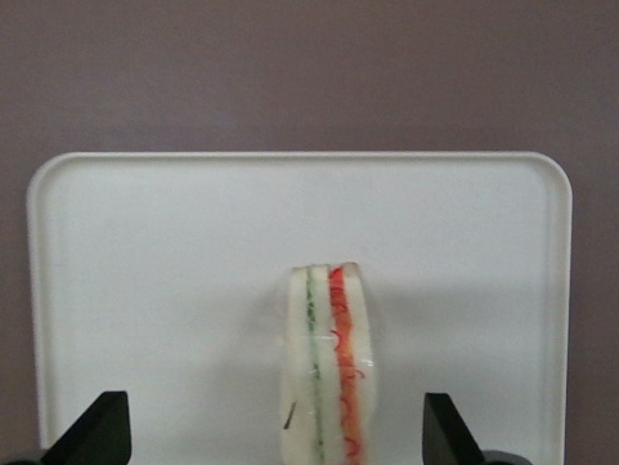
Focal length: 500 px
From this vantage point, how far off is the tray at pixel (161, 259) (cm)? No need to be exact. Tell me briefly. -> 35 centimetres or so.
How much farther into the scene does the point at (597, 219) lie than the sandwich at pixel (330, 375) (cm)? No need to be exact. Tell me briefly. -> 6 centimetres.
which is deeper the point at (240, 320) or the point at (341, 403)
Answer in a sentence. -> The point at (240, 320) is deeper.
